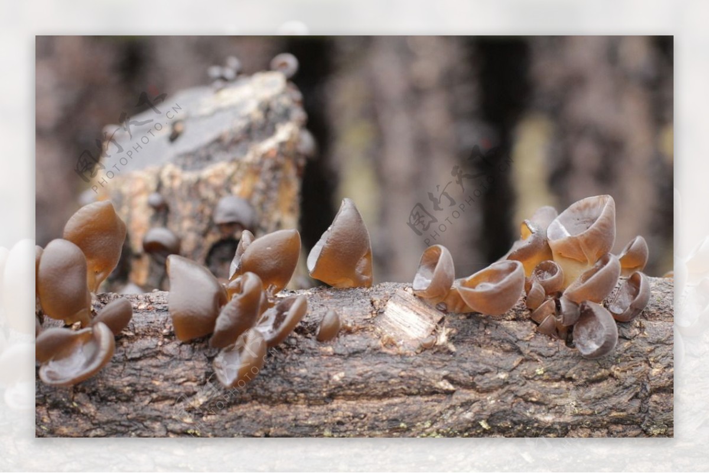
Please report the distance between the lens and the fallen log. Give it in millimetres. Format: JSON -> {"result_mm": 501}
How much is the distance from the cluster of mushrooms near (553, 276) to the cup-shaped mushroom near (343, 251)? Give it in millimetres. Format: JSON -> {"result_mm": 123}
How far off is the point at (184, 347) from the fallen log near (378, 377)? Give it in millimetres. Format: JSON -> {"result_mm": 112}
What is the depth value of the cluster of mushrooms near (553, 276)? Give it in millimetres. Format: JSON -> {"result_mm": 506}
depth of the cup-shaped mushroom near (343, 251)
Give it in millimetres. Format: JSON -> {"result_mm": 500}
